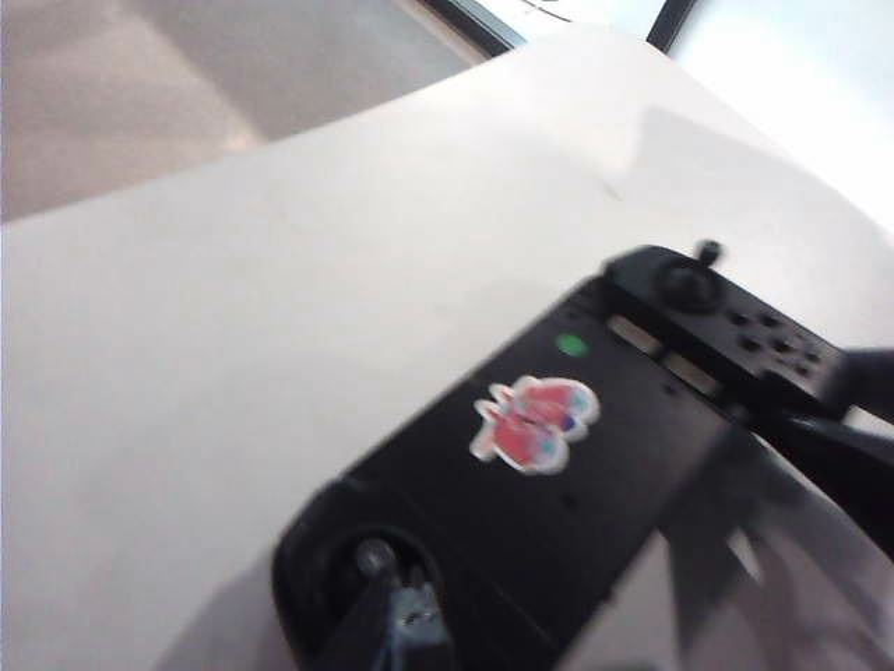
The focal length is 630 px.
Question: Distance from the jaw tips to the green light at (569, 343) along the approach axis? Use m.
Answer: Roughly 0.152 m

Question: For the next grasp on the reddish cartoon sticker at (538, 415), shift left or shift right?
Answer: Right

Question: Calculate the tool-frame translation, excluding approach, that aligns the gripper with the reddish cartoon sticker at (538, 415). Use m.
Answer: Right 0.036 m / down 0.054 m

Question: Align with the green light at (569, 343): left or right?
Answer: Right

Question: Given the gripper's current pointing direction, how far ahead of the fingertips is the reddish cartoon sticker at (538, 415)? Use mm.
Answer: Roughly 118 mm

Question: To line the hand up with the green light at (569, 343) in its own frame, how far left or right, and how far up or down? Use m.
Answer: Right 0.051 m / down 0.043 m

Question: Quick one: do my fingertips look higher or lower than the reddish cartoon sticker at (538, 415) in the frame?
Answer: Lower

